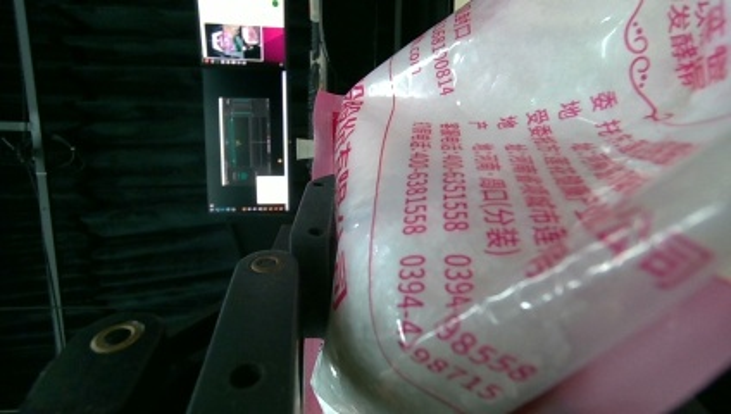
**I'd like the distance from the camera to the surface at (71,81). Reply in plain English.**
The surface at (71,81) is at a depth of 234.1 centimeters.

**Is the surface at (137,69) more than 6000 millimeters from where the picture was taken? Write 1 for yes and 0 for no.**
0

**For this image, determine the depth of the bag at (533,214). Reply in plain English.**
From the lens, the bag at (533,214) is about 7.7 centimeters away.

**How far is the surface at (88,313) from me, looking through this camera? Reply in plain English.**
The range from the camera to the surface at (88,313) is 260.6 centimeters.

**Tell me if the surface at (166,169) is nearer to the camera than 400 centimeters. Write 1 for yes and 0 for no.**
1

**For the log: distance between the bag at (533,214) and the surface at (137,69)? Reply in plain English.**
The distance separating the bag at (533,214) and the surface at (137,69) is roughly 284.9 centimeters.

